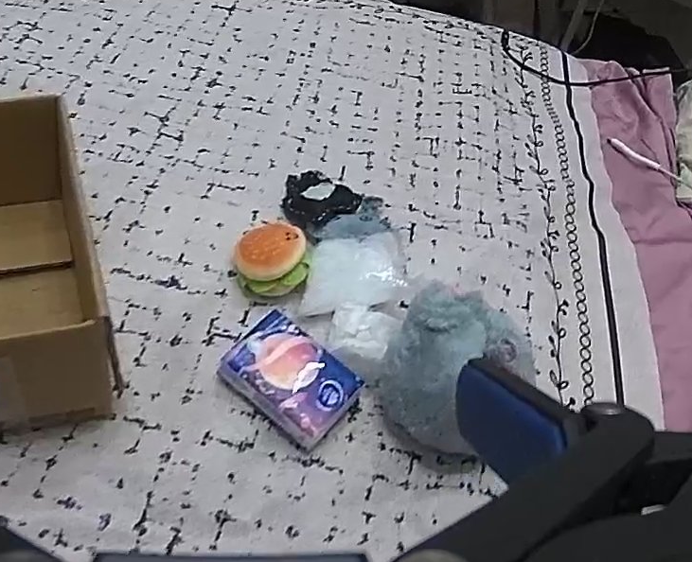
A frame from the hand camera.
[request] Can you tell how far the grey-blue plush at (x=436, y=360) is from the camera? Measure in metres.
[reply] Maybe 0.393 metres.
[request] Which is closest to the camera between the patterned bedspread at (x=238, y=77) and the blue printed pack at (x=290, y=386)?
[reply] The blue printed pack.
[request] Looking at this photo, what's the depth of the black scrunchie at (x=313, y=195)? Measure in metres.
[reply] Looks like 0.533 metres.
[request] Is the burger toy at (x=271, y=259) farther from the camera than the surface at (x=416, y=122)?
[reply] Nope.
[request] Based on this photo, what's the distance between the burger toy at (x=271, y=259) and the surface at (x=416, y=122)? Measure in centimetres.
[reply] Close to 27.0 centimetres.
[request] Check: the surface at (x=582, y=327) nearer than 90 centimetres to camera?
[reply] Yep.
